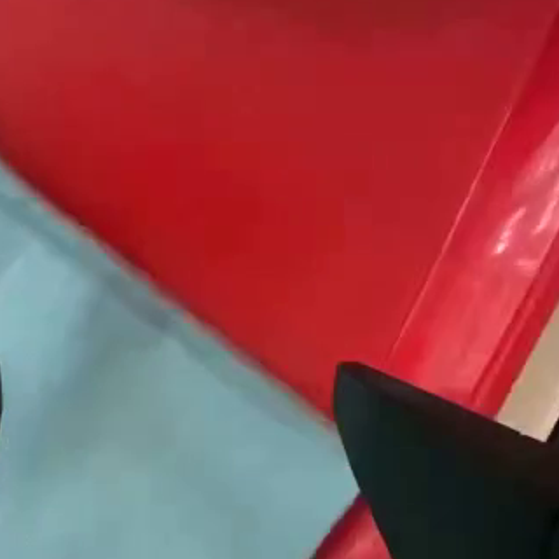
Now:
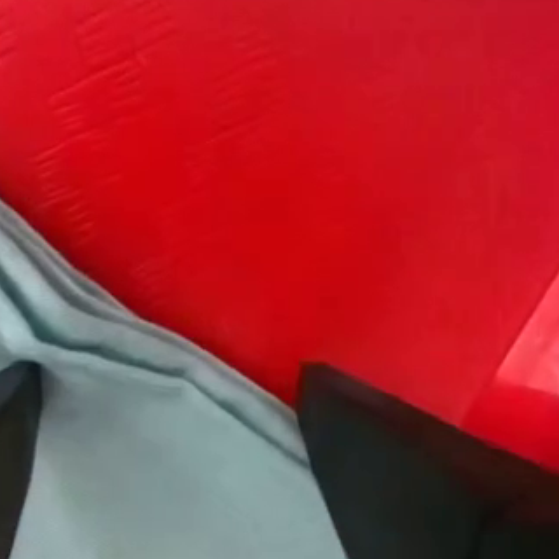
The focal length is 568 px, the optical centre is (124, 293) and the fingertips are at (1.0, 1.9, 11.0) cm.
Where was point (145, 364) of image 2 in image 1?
[136, 316]
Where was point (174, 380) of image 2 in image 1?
[155, 331]
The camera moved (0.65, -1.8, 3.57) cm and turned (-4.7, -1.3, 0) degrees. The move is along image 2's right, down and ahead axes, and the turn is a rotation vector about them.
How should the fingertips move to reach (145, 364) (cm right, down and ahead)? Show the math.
Same point in image 1: (136, 316)
Lens distortion: small
Corrected for the turn = (136, 316) rotated by (4.7, 1.3, 0) degrees = (149, 269)
Parallax in y = 269 - 364 = -95 px
Pixels from centre = 269 - 293 = -24 px
Depth = (focal length * move down - pixels from centre * move ahead) / parallax = (568 * (-1.8) - (-24) * 3.57) / (-95) = (-1022.4 - (-85.68)) / (-95) = -936.72 / (-95) = 9.9 cm
Right of the camera = (x - centre x) * depth / focal length = (145 - 124) * 9.9 / 568 = 0.4 cm
Down from the camera = (y - centre y) * depth / focal length = (364 - 293) * 9.9 / 568 = 1.2 cm
From the fingertips = (right, down, depth) - fingertips = (0.4, 1.2, 9.9) - (1.0, 1.9, 11.0) = (-0.6, -0.7, -1.1) cm
Would the fingertips close on that exact spot? maybe
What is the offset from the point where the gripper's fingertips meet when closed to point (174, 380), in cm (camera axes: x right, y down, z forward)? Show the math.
Same point in image 1: (155, 331)
Lens distortion: small
Corrected for the turn = (155, 331) rotated by (4.7, 1.3, 0) degrees = (168, 284)
Parallax in y = 284 - 380 = -96 px
Pixels from centre = 284 - 293 = -9 px
Depth = (focal length * move down - pixels from centre * move ahead) / parallax = (568 * (-1.8) - (-9) * 3.57) / (-96) = (-1022.4 - (-32.13)) / (-96) = -990.27 / (-96) = 10.3 cm
Right of the camera = (x - centre x) * depth / focal length = (174 - 124) * 10.3 / 568 = 0.9 cm
Down from the camera = (y - centre y) * depth / focal length = (380 - 293) * 10.3 / 568 = 1.6 cm
From the fingertips = (right, down, depth) - fingertips = (0.9, 1.6, 10.3) - (1.0, 1.9, 11.0) = (-0.1, -0.3, -0.7) cm
Would the fingertips close on that exact spot? yes
